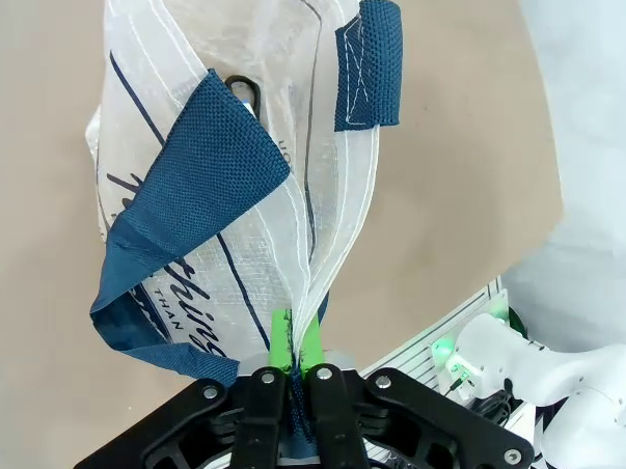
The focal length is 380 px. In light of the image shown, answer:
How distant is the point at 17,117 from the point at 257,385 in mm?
359

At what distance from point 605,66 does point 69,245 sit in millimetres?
1072

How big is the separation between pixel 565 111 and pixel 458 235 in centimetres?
68.6

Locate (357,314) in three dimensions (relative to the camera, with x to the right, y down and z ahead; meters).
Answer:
(0.056, 0.100, 0.458)

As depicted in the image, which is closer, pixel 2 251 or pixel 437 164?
pixel 2 251

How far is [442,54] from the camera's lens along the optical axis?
435 millimetres

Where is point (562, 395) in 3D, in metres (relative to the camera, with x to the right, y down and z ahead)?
(0.441, 0.283, 0.518)

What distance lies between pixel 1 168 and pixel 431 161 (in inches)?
19.40

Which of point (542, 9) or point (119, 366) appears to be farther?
point (542, 9)

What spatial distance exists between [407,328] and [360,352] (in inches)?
2.95

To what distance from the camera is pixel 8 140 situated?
27.5 cm

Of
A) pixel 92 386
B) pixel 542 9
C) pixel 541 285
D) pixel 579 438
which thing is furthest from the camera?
pixel 541 285

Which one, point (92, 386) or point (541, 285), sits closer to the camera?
point (92, 386)

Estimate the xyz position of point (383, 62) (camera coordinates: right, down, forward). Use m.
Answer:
(0.019, -0.045, 0.092)

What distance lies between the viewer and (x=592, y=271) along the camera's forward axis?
1.05 meters

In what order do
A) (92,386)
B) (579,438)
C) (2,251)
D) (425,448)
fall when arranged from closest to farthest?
(425,448) < (2,251) < (92,386) < (579,438)

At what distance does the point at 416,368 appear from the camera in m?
0.71

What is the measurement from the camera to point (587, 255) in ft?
3.43

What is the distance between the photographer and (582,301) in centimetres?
112.7

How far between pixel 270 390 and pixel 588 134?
1110 millimetres

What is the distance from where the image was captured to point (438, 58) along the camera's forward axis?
43.4 cm

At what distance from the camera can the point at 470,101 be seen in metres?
0.47

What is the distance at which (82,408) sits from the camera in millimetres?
347
